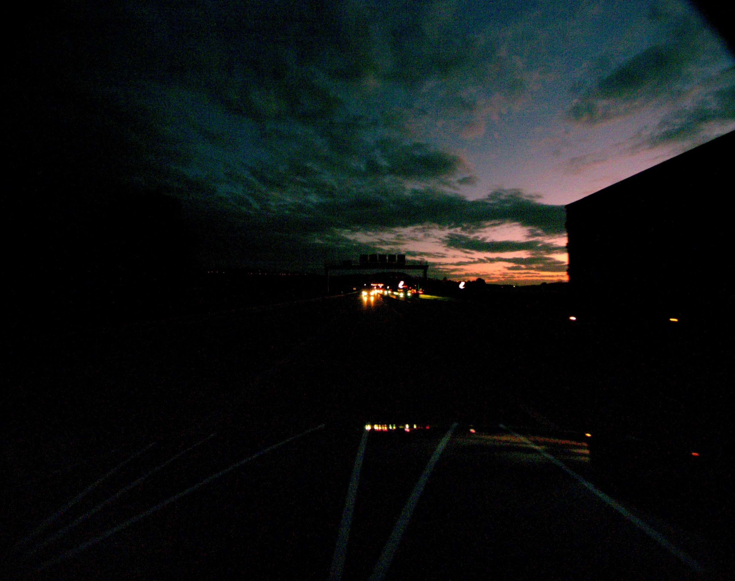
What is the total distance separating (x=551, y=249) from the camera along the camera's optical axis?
27.3ft

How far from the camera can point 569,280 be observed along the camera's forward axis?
24.9ft

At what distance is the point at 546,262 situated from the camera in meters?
8.51

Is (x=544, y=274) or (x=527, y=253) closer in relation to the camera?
(x=544, y=274)

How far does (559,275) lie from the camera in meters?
7.96

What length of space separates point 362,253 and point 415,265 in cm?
1097

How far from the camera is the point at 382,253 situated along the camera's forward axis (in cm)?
5337

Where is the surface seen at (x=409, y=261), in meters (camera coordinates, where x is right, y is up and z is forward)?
(8.23, 6.38, 52.11)

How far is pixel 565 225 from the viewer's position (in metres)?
7.67

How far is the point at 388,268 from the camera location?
52.9m

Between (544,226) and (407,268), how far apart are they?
44.4m

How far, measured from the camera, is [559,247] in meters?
7.95

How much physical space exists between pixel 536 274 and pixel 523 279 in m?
0.80

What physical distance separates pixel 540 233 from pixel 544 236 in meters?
0.19

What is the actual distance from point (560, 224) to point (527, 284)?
8.11 feet

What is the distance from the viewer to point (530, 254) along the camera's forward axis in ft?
30.6

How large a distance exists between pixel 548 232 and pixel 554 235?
0.30 m

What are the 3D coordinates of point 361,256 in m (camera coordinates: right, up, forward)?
(-1.63, 7.55, 53.04)

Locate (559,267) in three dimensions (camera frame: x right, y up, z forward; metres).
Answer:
(5.88, 0.79, 7.98)
